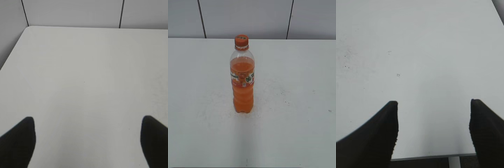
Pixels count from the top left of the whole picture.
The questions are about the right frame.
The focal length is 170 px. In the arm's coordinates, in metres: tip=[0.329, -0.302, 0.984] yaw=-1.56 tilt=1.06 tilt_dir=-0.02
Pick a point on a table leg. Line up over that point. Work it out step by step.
Table leg: at (454, 162)
Where the gripper would land: (426, 167)
Error right in the image ≈ 0.054 m
Error up in the image ≈ 0.013 m
Image right, in the arm's axes = (cos(yaw), sin(yaw)) = (cos(-1.56), sin(-1.56)) = (0.011, -1.000)
Image up, in the arm's axes = (-sin(yaw), cos(yaw)) = (1.000, 0.011)
Move = error right · image right + error up · image up = 0.054 · (0.011, -1.000) + 0.013 · (1.000, 0.011) = (0.014, -0.054) m
Target = tip + move = (0.329, -0.302) + (0.014, -0.054) = (0.343, -0.356) m
Distance to move = √(0.014² + (-0.054)²) = 0.056 m
Lined up already (within 0.02 m)? 0.056 ≥ 0.02, so no
